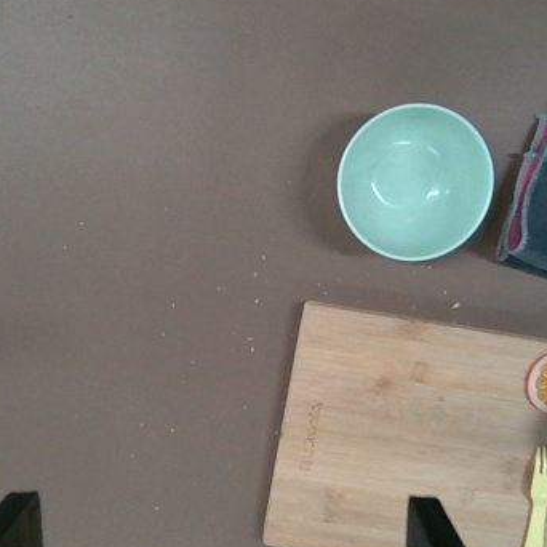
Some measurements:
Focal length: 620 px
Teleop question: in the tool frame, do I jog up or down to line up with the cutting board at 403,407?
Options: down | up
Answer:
down
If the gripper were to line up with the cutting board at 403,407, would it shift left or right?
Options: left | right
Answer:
right
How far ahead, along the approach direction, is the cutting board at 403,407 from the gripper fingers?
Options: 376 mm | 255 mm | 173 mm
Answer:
376 mm
